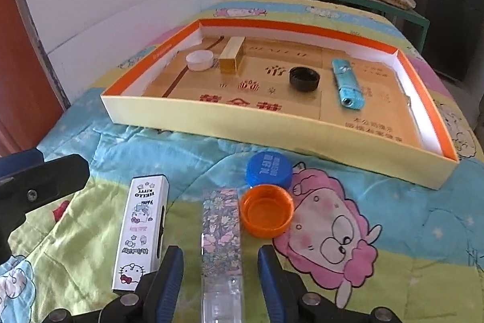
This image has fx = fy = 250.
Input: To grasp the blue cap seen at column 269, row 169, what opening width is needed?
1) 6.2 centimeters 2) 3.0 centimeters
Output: 2
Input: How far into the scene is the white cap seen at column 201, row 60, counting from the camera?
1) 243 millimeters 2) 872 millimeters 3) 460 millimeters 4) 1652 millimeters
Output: 1
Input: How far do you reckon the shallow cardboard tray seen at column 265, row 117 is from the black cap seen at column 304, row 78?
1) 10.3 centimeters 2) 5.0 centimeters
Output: 1
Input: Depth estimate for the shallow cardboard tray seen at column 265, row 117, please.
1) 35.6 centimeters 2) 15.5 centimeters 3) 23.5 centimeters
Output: 2
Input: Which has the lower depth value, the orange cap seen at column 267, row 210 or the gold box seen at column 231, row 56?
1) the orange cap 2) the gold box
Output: 1
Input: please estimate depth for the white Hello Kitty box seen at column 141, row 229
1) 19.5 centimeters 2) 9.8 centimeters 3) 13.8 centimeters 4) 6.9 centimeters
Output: 3
